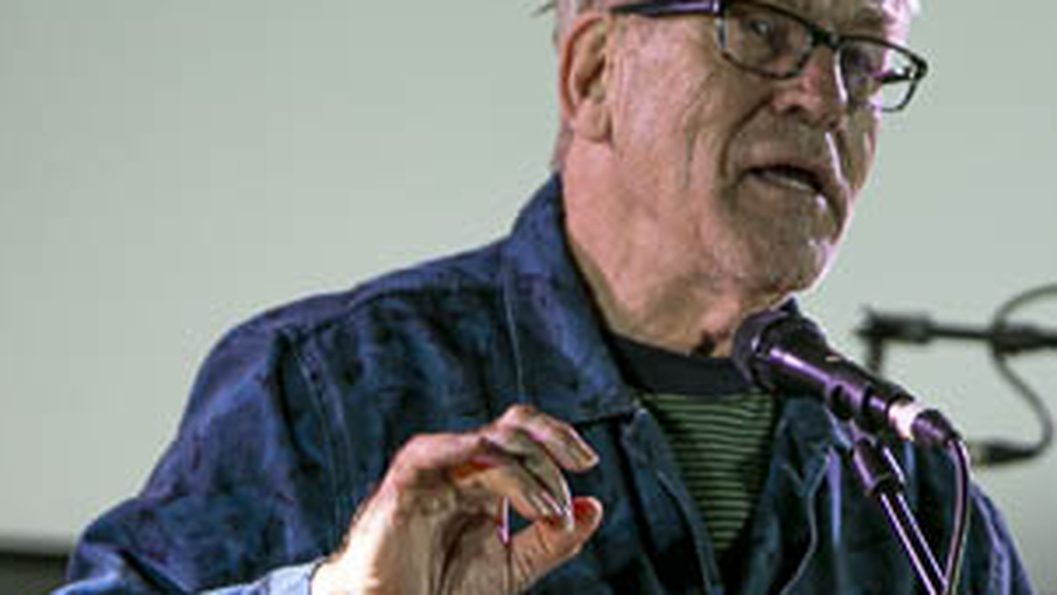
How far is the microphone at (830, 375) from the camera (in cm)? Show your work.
Opposite edges: (754, 315), (940, 449)
Real span parallel to the image plane ≈ 12.7 cm
Apparent span = √((940 - 754)² + (449 - 315)²) = 229 px
Focal length ≈ 8040 px
Distance from the camera = focal length × real span / apparent span = 8040 × 12.7 / 229 = 445.9 cm
